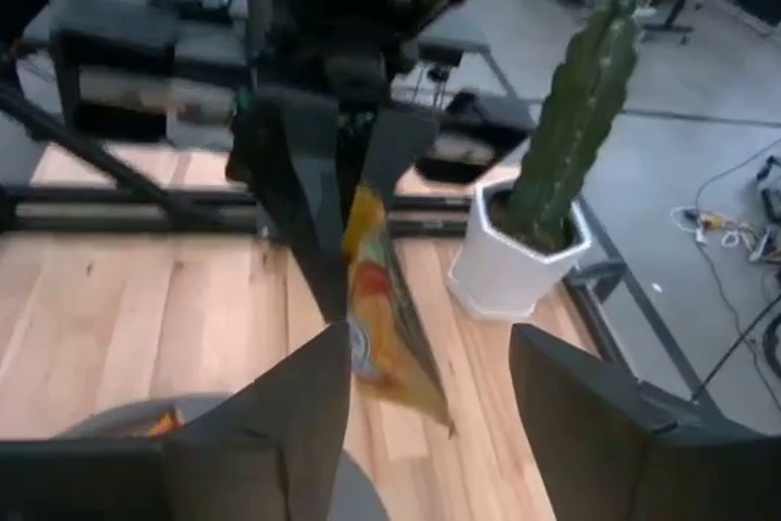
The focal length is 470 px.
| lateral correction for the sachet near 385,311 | Left: 1.2 cm |
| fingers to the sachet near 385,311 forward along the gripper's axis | 3.1 cm |
